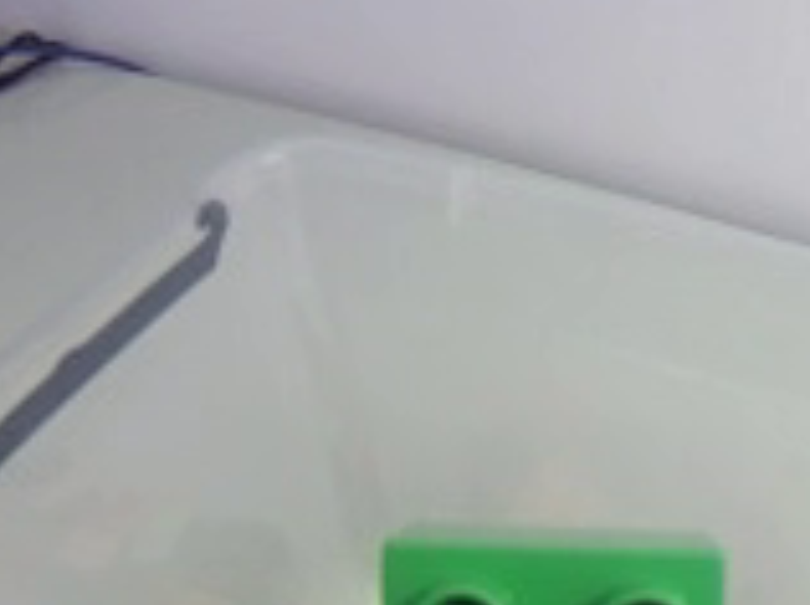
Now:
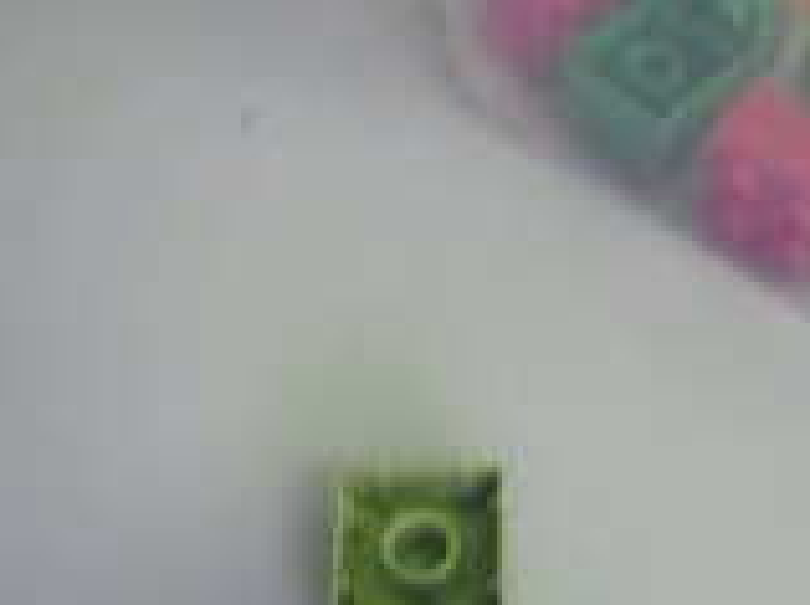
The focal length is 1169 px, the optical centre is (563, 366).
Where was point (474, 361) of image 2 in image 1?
out of view
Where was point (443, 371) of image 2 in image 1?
out of view
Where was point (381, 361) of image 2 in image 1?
out of view
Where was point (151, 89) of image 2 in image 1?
out of view
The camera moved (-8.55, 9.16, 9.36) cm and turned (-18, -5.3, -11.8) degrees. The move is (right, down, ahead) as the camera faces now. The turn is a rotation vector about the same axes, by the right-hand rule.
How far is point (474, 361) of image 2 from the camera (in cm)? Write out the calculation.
In image 1: out of view, so can't triangulate
Estimated depth ≈ 25.2 cm
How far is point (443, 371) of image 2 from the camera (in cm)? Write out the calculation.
In image 1: out of view, so can't triangulate
Estimated depth ≈ 25.1 cm
